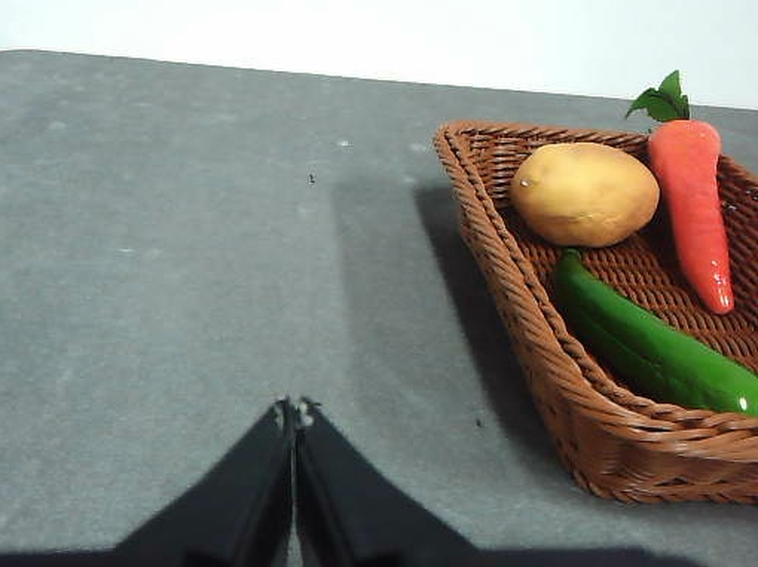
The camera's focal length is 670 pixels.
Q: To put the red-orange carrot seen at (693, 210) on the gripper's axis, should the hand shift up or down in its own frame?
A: Down.
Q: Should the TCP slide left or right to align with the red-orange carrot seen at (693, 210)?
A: Right.
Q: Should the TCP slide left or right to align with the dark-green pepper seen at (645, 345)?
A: Right.
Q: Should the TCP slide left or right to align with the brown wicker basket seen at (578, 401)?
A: Right.
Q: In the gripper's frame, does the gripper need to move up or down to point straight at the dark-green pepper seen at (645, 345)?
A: Down.
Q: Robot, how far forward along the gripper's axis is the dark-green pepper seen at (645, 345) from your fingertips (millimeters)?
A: 162 mm.
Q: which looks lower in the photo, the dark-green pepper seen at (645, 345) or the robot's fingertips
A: The robot's fingertips.
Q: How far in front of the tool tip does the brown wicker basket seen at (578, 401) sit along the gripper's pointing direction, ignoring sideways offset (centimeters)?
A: 9.5 cm.
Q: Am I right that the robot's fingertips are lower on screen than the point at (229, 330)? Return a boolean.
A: True.
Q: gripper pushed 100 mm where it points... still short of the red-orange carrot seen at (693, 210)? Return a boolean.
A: True
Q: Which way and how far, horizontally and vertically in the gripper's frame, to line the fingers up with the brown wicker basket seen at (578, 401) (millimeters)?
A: Right 95 mm; down 46 mm.
